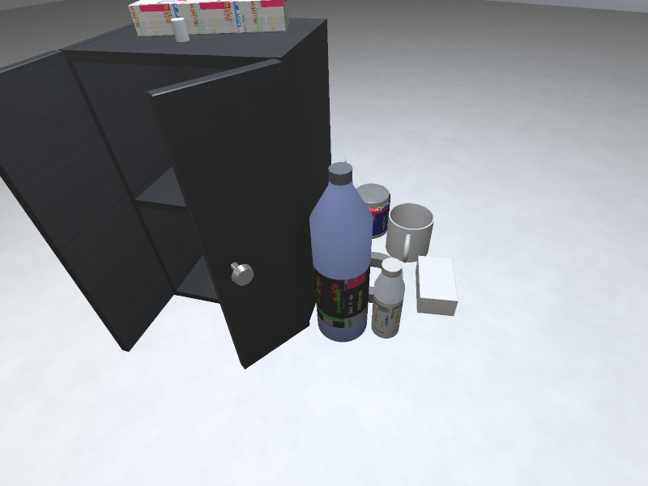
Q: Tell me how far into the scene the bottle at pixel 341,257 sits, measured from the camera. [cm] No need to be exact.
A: 51 centimetres
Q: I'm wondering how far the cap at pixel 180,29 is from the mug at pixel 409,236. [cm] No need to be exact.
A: 50 centimetres
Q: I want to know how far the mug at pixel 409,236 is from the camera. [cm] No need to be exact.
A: 72 centimetres
